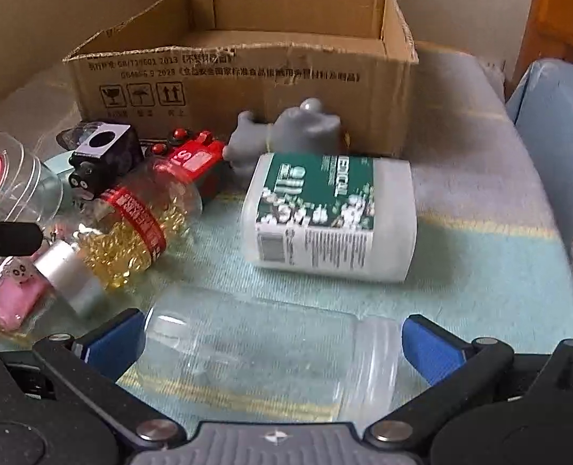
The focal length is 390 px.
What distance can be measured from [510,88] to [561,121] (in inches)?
14.53

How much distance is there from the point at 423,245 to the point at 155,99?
7.92 inches

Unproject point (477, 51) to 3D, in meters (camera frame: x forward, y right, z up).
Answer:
(0.981, 0.563, 0.525)

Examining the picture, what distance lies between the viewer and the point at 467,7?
895mm

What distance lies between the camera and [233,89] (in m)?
0.244

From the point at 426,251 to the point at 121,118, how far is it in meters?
0.231

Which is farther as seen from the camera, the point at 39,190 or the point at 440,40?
the point at 440,40

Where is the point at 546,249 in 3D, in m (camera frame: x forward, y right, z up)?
(0.217, 0.168, -0.012)

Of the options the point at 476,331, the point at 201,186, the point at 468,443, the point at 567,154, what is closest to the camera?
the point at 468,443

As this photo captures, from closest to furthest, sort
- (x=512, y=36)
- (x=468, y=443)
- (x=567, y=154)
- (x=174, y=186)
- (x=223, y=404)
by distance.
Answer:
(x=468, y=443), (x=223, y=404), (x=174, y=186), (x=567, y=154), (x=512, y=36)

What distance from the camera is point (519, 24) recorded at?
2.880 ft

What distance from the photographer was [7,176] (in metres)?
0.185

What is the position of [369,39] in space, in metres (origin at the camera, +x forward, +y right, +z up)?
(0.420, 0.098, 0.225)

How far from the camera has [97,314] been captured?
0.611 ft

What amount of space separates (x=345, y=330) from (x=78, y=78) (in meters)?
0.249

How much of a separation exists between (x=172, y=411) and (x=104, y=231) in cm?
9.0

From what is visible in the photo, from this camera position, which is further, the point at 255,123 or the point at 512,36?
the point at 512,36

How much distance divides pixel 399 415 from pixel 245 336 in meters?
0.128

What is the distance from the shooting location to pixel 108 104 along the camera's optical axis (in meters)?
0.263

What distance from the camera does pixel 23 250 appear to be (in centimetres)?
16.6

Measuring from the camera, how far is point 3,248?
6.01 inches

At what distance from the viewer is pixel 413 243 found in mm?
173

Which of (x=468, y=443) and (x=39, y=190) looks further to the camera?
(x=39, y=190)
